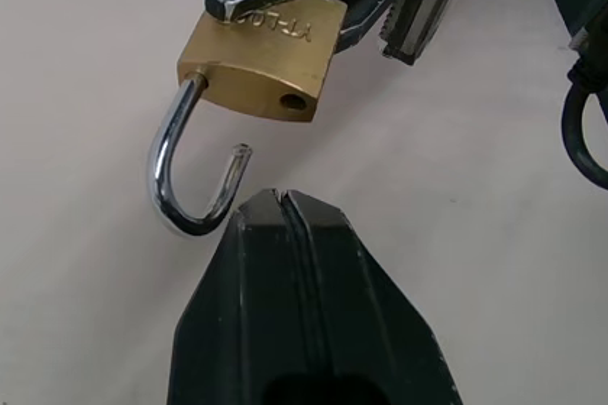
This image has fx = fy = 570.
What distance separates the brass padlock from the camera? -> 93 millimetres.
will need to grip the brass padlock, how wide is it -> 23 millimetres.
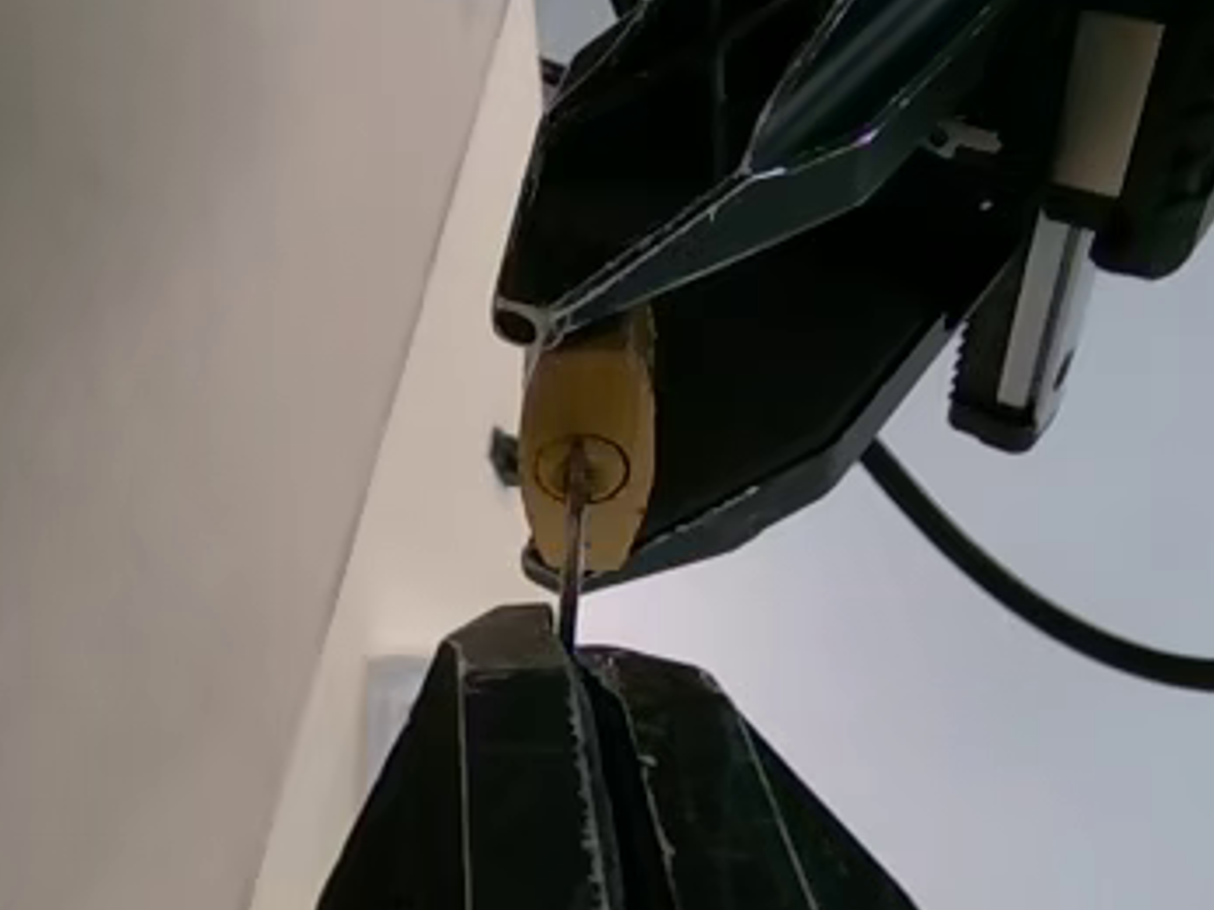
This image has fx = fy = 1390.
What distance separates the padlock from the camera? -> 103 millimetres.
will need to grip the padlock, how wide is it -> 10 millimetres.
